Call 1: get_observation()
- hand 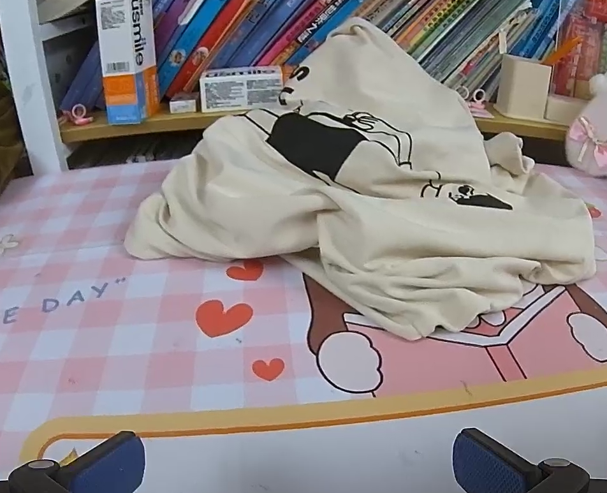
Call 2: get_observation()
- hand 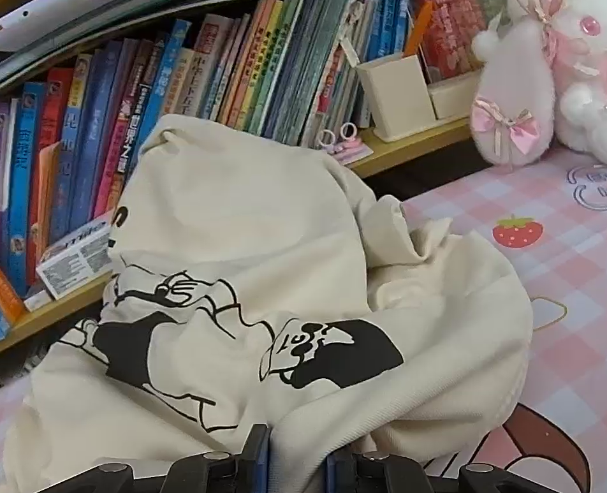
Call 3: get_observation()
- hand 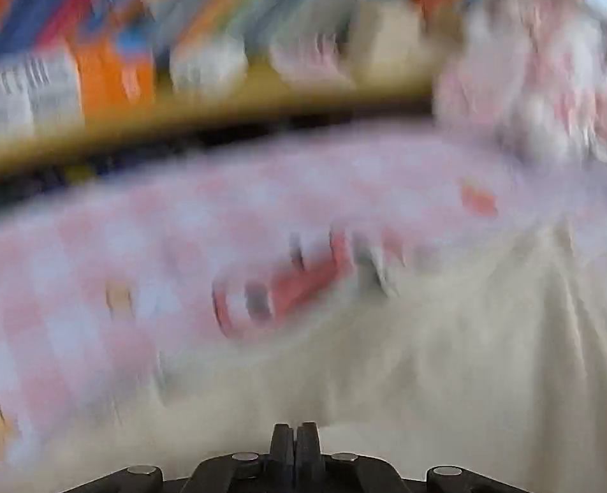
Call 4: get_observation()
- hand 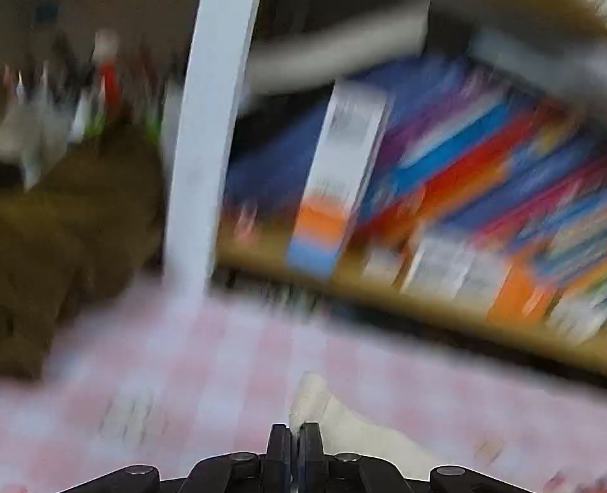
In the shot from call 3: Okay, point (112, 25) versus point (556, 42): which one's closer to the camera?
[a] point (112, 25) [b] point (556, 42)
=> [a] point (112, 25)
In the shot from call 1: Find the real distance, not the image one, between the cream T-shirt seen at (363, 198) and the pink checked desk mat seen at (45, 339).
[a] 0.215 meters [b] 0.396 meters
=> [a] 0.215 meters
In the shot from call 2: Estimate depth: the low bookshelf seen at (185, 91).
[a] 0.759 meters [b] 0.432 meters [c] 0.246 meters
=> [b] 0.432 meters
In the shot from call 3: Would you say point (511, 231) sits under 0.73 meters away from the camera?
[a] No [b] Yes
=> [b] Yes
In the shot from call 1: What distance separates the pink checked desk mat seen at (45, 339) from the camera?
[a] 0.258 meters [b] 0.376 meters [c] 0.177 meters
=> [a] 0.258 meters
